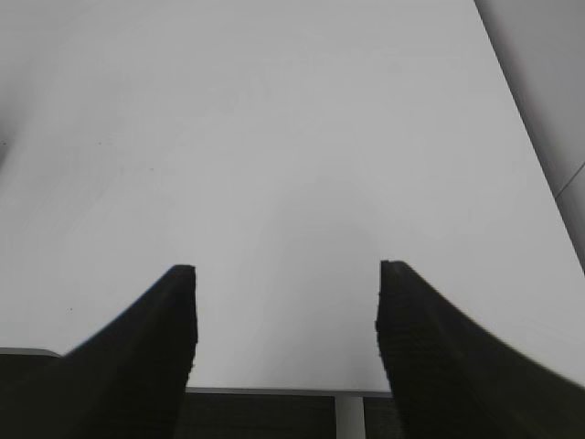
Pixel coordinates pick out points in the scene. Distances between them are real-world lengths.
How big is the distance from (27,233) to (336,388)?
0.290 metres

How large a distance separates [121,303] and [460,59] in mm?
463

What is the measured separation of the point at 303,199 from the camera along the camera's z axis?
1.379 ft

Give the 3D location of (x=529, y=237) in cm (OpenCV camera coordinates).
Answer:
(21.0, 3.1, 40.4)

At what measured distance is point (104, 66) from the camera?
523mm

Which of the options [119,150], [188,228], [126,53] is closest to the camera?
[188,228]

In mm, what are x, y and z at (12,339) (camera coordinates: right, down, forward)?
(-211, 102, 338)

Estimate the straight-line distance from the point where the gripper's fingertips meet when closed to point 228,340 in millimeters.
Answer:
240

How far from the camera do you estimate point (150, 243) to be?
389mm

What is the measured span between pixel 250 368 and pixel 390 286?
0.252 meters

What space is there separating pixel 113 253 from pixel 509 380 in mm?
365

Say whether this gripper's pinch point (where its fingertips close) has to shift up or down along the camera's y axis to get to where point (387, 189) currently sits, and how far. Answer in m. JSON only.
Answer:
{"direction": "up", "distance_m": 0.038}

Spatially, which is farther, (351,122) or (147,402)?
(351,122)

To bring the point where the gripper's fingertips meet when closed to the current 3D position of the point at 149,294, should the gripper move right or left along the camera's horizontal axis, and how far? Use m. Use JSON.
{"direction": "left", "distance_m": 0.030}

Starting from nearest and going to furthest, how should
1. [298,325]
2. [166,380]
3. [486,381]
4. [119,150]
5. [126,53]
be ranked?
1. [486,381]
2. [166,380]
3. [298,325]
4. [119,150]
5. [126,53]

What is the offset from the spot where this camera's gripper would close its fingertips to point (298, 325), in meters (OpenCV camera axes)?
(0.004, 0.070, 0.229)

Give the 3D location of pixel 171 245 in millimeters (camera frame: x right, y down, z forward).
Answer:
(-107, 37, 389)

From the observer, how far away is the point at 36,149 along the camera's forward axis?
44.8 cm

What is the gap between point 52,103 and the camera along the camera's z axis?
19.12 inches

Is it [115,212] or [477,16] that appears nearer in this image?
[115,212]

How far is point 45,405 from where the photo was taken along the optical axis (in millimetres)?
62

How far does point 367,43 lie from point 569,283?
1.156 feet

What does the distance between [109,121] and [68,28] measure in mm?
180

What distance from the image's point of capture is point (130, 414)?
0.072m

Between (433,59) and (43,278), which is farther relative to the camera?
(433,59)

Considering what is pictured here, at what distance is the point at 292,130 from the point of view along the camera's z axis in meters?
0.472

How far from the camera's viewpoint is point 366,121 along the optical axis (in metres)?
0.483
